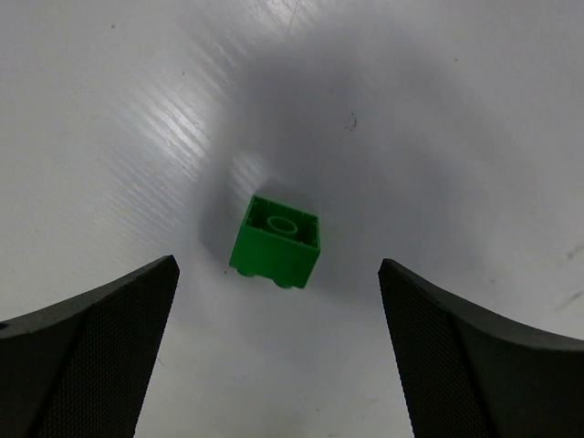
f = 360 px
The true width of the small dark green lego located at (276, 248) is 0.030 metres.
